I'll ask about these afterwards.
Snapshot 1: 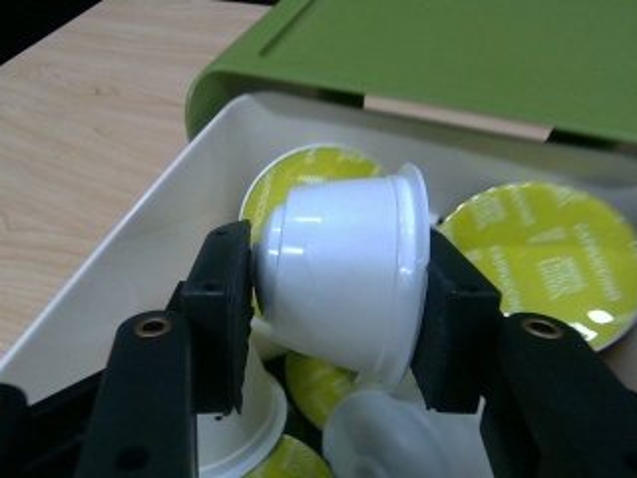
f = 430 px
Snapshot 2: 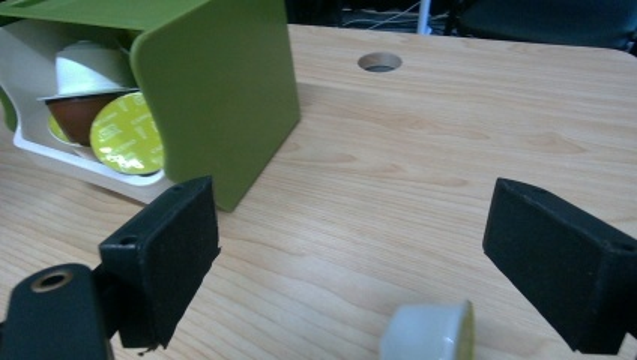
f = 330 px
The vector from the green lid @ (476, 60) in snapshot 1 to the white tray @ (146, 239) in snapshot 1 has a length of 116 mm.
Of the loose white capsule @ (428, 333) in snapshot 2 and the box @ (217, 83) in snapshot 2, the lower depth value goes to the loose white capsule.
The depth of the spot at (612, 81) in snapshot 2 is 306 mm.
